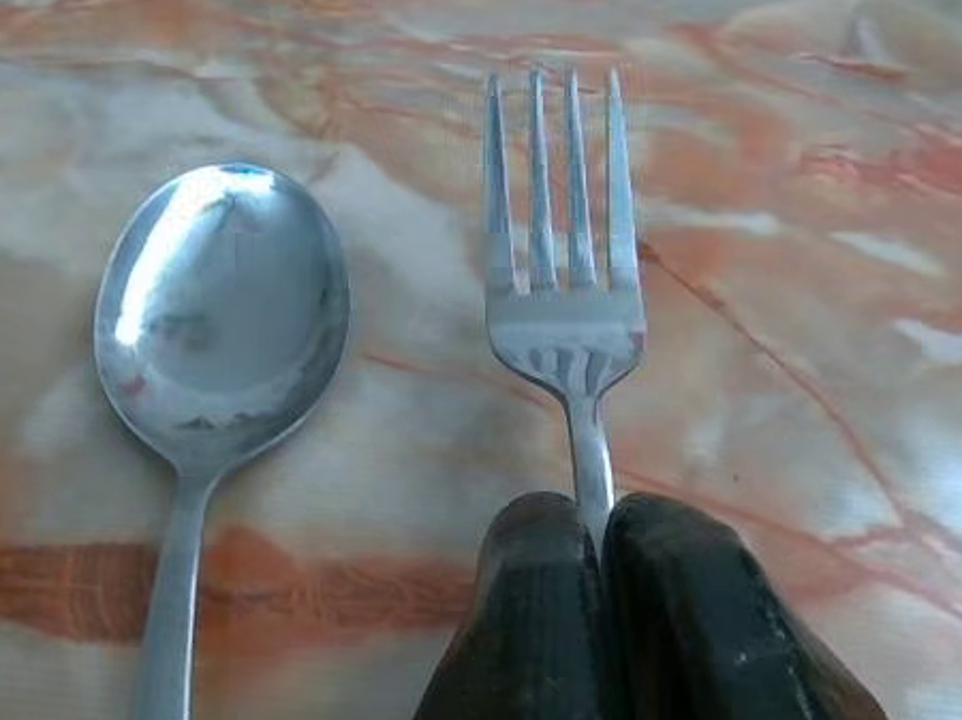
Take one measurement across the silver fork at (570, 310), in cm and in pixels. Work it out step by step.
Physical span ≈ 2.6 cm
Edge pixels: (486, 312), (642, 309)
Apparent span = √((642 − 486)² + (312 − 309)²) = 156 px
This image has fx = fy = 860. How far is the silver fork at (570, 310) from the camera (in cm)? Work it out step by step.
Depth = focal length × physical span ÷ apparent span = 860 × 2.6 ÷ 156 = 14.3 cm
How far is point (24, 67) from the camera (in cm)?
18.5
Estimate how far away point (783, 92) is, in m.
0.202
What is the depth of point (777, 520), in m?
0.122
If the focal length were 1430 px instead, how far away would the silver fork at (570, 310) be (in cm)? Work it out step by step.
Depth = focal length × physical span ÷ apparent span = 1430 × 2.6 ÷ 156 = 23.8 cm
